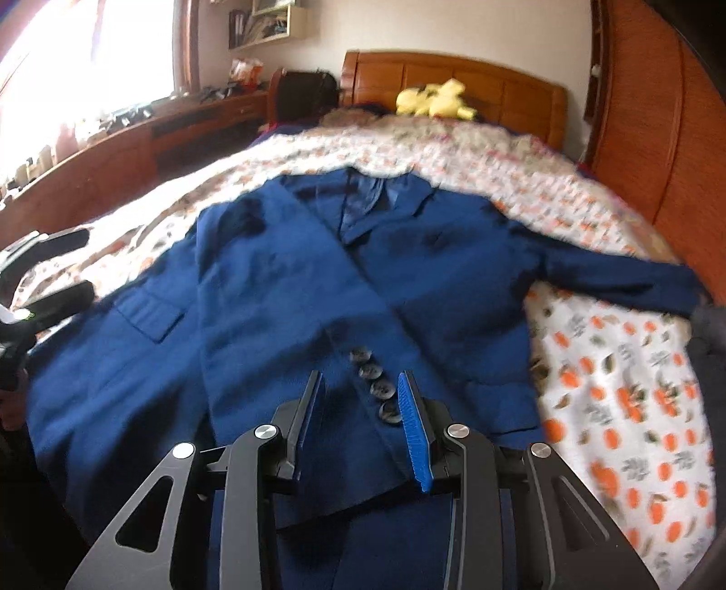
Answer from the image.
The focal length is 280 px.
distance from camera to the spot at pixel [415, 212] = 39.3 cm
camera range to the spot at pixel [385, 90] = 138.7 cm
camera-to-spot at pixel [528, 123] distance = 120.3 cm
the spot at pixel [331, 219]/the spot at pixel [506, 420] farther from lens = the spot at pixel [331, 219]
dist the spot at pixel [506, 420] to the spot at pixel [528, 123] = 184.3 cm
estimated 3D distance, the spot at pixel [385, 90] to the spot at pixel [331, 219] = 163.4 cm
